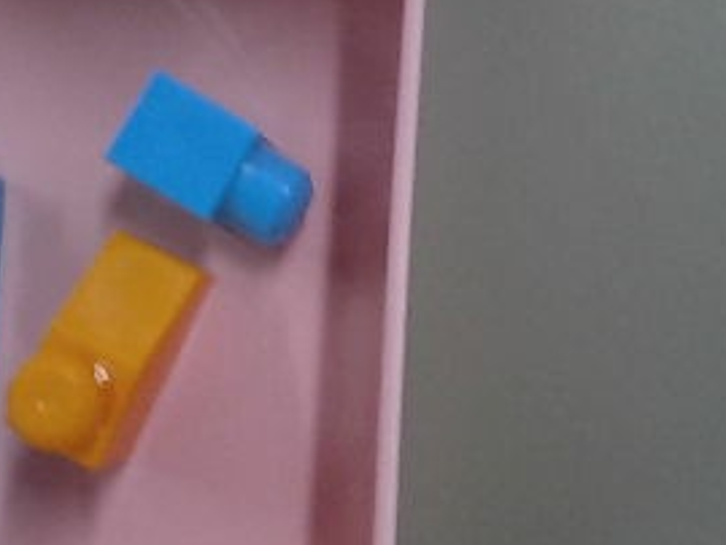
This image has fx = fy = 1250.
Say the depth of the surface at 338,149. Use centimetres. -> 39.6 centimetres
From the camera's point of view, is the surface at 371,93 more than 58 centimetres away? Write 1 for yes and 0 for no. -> 0
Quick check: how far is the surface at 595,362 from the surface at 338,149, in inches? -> 4.1 inches
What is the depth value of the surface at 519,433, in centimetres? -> 38.7 centimetres
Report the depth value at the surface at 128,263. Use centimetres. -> 38.0 centimetres
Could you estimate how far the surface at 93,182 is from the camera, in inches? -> 15.9 inches
